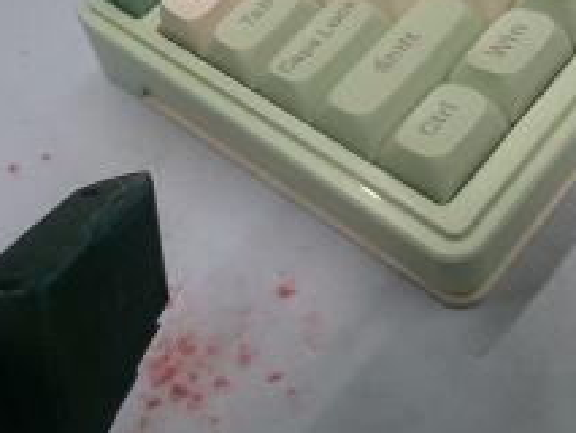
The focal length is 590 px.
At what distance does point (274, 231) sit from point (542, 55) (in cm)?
7.5

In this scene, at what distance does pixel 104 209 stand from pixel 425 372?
0.234ft

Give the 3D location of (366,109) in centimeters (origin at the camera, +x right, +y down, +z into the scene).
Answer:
(1.6, -2.2, 12.1)

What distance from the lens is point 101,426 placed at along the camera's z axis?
3.22 inches

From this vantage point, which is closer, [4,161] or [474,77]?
[474,77]

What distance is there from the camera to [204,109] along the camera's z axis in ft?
0.502

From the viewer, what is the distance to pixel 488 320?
12.0 cm

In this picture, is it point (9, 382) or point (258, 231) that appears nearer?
point (9, 382)

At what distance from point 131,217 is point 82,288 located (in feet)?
0.058

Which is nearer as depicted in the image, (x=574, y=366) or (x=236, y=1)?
(x=574, y=366)

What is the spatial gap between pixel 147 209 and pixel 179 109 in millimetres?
78

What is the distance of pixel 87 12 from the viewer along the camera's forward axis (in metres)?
0.177

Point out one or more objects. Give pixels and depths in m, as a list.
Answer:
- Ctrl key (439, 125): 0.114 m

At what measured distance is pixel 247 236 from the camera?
0.153 meters

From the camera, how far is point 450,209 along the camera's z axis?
0.368ft

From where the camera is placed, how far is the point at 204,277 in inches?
5.97

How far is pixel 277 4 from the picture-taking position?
0.477ft

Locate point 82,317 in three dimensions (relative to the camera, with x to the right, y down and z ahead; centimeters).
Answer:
(-2.7, 1.3, 7.9)
